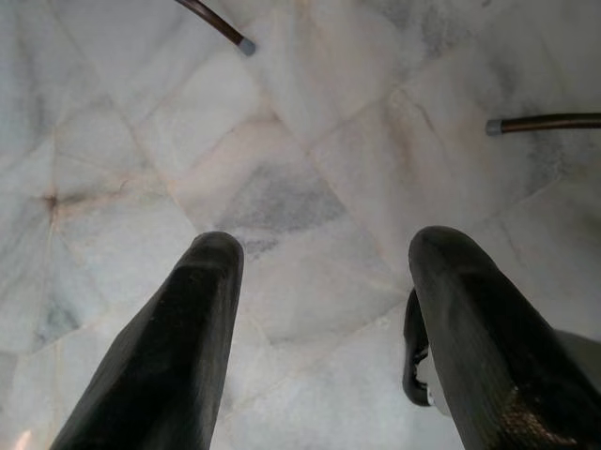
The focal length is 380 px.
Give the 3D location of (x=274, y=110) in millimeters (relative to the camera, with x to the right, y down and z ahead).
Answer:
(-54, -210, 693)

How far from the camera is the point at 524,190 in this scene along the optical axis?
0.618m

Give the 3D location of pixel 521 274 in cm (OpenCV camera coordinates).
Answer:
(34.8, 7.9, 60.7)

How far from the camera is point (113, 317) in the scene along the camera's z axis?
0.714m

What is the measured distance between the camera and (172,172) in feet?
2.348

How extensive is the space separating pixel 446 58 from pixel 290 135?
11.83 inches

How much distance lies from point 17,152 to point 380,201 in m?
0.747

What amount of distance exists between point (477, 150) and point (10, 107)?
0.940m

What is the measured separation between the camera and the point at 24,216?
765 millimetres

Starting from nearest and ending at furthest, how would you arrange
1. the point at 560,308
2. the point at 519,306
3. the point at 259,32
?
the point at 519,306 → the point at 560,308 → the point at 259,32

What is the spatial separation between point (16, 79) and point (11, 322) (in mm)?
517

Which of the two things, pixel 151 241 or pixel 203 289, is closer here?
pixel 203 289

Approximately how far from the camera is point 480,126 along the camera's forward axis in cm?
63.8

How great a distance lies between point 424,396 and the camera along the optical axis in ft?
1.929

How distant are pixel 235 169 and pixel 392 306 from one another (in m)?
0.367

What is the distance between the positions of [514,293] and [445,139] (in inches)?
24.74

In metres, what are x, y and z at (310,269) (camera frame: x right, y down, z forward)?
(0.011, 0.077, 0.658)

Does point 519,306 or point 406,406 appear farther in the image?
point 406,406

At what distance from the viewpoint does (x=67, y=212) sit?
2.457 ft

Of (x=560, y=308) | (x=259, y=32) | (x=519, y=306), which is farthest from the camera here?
(x=259, y=32)

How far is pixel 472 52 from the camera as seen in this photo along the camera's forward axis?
650 mm

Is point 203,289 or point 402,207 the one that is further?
point 402,207

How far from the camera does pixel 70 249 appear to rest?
0.740 metres
